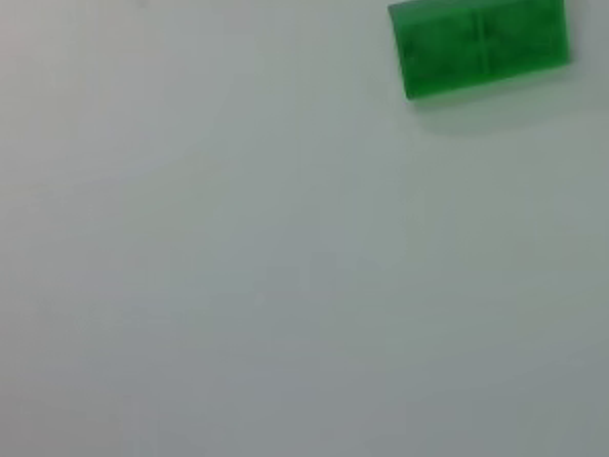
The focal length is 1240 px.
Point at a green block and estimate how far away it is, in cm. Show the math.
Pixel: (497, 31)
Opposite edges: (398, 53), (564, 15)
Apparent size = √((564 − 398)² + (53 − 15)²) = 170 px
Actual size ≈ 3.1 cm
Distance = focal length × actual size / apparent size = 1240 × 3.1 / 170 = 22.6 cm
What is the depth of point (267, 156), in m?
0.23
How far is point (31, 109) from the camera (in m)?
0.24
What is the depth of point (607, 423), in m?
0.21
